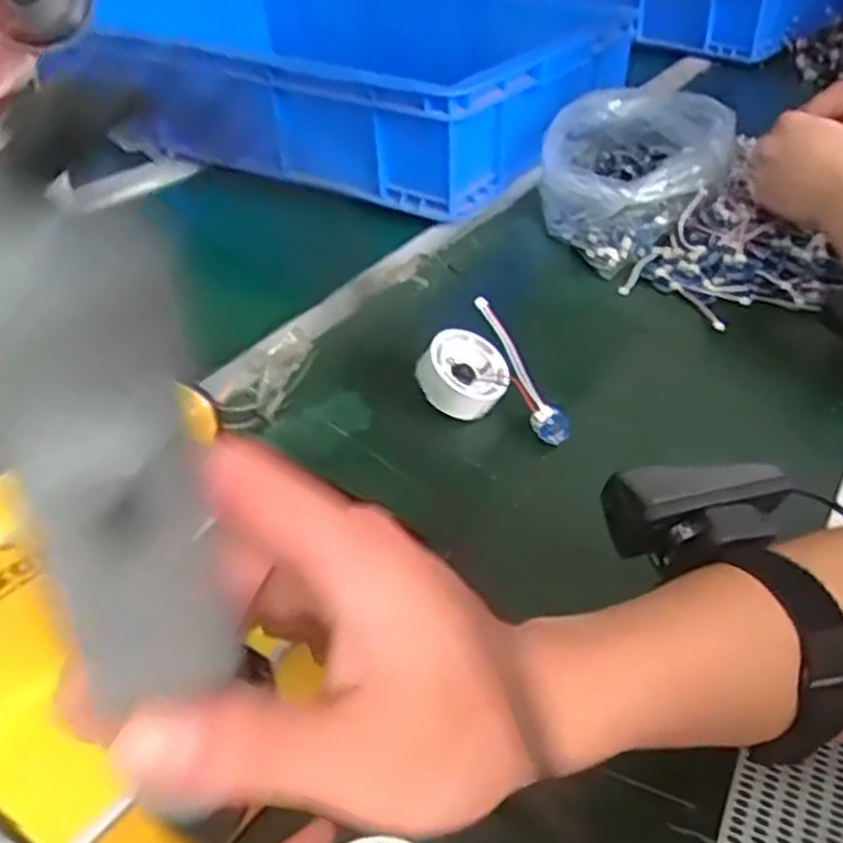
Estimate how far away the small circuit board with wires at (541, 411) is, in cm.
51.1
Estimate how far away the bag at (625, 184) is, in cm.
75.2
